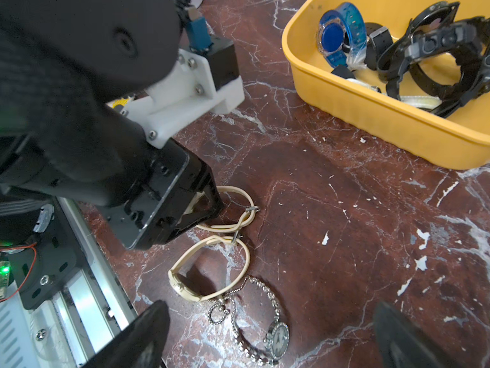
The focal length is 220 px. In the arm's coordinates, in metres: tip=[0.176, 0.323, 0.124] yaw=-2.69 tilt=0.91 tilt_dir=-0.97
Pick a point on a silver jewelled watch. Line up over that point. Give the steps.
Silver jewelled watch: at (277, 335)
Where the gripper would land: (294, 302)
Error right in the picture ≈ -0.015 m
Error up in the picture ≈ -0.024 m
Picture right, in the arm's axes = (cos(yaw), sin(yaw)) = (cos(-2.69), sin(-2.69)) = (-0.900, -0.436)
Picture up, in the arm's axes = (-sin(yaw), cos(yaw)) = (0.436, -0.900)
Move = error right × picture right + error up × picture up = -0.015 × (-0.900, -0.436) + (-0.024) × (0.436, -0.900) = (0.003, 0.028) m
New position = tip + move = (0.176, 0.323) + (0.003, 0.028) = (0.179, 0.351) m
Distance to move = √(0.003² + 0.028²) = 0.028 m
Lined up to begin with (within 0.02 m)? 0.028 ≥ 0.02, so no
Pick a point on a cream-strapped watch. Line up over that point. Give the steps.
Cream-strapped watch: at (179, 286)
Where the gripper would land: (294, 302)
Error right in the picture ≈ -0.097 m
Error up in the picture ≈ 0.011 m
Picture right, in the arm's axes = (cos(yaw), sin(yaw)) = (cos(-2.69), sin(-2.69)) = (-0.900, -0.436)
Picture up, in the arm's axes = (-sin(yaw), cos(yaw)) = (0.436, -0.900)
Move = error right × picture right + error up × picture up = -0.097 × (-0.900, -0.436) + 0.011 × (0.436, -0.900) = (0.092, 0.032) m
New position = tip + move = (0.176, 0.323) + (0.092, 0.032) = (0.268, 0.355) m
Distance to move = √(0.092² + 0.032²) = 0.097 m
Lined up to begin with (within 0.02 m)? 0.097 ≥ 0.02, so no
